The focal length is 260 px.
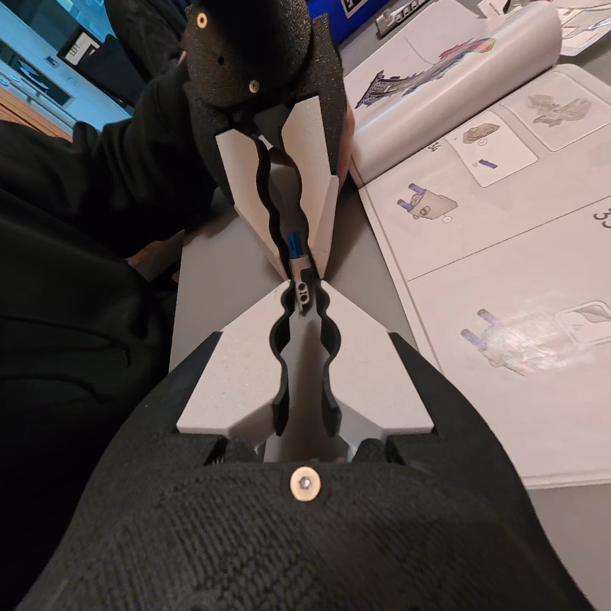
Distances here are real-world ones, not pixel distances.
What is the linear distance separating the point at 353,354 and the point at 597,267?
0.112 metres

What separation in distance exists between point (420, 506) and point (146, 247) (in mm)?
686

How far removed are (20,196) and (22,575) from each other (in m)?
0.327

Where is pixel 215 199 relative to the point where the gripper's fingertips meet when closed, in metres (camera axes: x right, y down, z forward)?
(-0.128, -0.137, 0.212)

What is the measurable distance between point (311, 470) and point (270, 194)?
0.920 feet

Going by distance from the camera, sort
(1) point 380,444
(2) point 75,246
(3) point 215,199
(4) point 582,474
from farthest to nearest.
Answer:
(3) point 215,199 → (2) point 75,246 → (4) point 582,474 → (1) point 380,444

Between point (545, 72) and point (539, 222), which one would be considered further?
point (545, 72)

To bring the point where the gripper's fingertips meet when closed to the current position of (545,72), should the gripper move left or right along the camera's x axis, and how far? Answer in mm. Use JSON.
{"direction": "right", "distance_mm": 143}

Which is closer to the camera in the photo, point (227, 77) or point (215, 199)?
point (227, 77)

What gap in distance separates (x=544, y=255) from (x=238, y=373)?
0.143 m

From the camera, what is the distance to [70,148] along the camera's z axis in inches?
11.56

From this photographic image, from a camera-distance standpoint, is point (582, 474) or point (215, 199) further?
point (215, 199)

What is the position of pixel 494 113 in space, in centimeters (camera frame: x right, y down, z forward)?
(11.8, -12.0, 16.0)

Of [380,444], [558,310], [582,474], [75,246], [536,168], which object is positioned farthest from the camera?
[75,246]

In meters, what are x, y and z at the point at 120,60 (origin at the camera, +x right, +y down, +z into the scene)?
(-0.644, -0.851, 0.891)

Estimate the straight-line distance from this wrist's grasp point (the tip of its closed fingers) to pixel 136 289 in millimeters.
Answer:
260

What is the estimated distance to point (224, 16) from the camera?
0.442 ft

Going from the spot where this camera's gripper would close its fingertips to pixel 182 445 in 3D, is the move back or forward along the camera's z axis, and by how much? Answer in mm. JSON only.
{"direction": "back", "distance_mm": 93}

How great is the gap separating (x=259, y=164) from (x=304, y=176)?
0.030 metres

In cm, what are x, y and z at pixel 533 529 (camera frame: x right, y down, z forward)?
(4.2, 4.1, 4.7)

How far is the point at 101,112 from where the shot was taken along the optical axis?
11.922 feet

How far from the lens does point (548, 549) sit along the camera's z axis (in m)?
0.045

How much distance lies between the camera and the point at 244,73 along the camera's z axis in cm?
14.0

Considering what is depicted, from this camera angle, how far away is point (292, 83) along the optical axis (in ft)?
0.460

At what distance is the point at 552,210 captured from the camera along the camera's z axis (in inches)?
4.85

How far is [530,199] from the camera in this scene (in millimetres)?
130

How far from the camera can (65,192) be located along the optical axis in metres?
0.290
